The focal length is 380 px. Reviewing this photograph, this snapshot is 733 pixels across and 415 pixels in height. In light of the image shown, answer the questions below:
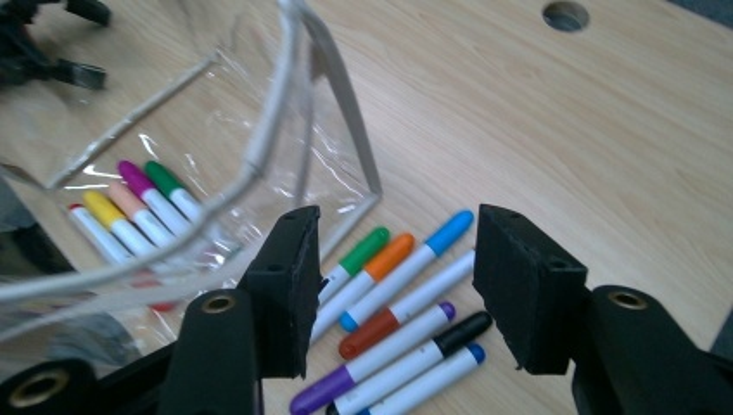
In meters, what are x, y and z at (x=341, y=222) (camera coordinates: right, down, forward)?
(-0.020, 0.012, 0.314)

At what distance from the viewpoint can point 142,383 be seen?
0.205 ft

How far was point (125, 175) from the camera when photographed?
1.081 feet

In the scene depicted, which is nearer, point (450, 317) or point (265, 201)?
point (450, 317)

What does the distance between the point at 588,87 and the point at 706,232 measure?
0.534 feet

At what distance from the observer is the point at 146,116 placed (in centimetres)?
37.4

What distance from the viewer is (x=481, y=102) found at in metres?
0.365

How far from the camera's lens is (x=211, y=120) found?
0.369 meters

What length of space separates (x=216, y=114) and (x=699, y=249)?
1.441 feet

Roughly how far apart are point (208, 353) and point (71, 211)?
1.144ft

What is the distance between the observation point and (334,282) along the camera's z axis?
0.286m

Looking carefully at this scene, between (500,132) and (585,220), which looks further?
(500,132)

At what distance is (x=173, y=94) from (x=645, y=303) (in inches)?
16.69

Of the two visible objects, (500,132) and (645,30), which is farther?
(645,30)

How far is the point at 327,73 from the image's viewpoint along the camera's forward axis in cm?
18.2

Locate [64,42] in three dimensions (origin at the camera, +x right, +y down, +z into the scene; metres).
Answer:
(-0.340, -0.187, 0.422)

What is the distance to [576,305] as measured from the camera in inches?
2.77

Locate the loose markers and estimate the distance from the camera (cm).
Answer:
(407, 300), 27.9 cm
